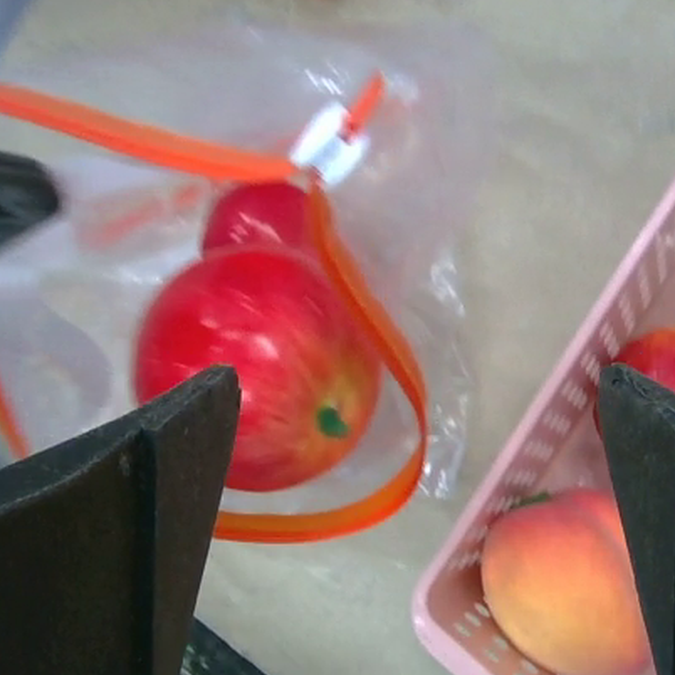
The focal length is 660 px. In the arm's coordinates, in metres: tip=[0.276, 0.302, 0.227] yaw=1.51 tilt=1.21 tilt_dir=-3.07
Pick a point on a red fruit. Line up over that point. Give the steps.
Red fruit: at (256, 309)
Where the gripper would land: (527, 435)
Gap right in the image: about -0.061 m
Gap up in the image: about 0.029 m
Image right, in the arm's axes = (cos(yaw), sin(yaw)) = (cos(1.51), sin(1.51)) = (0.061, 0.998)
Image up, in the arm's axes = (-sin(yaw), cos(yaw)) = (-0.998, 0.061)
Move = gap right * image right + gap up * image up = -0.061 * (0.061, 0.998) + 0.029 * (-0.998, 0.061) = (-0.033, -0.059) m
New position = tip + move = (0.276, 0.302) + (-0.033, -0.059) = (0.243, 0.243) m
Distance to move = sqrt((-0.033)^2 + (-0.059)^2) = 0.068 m
Lined up before moving (within 0.02 m)? 0.068 >= 0.02, so no
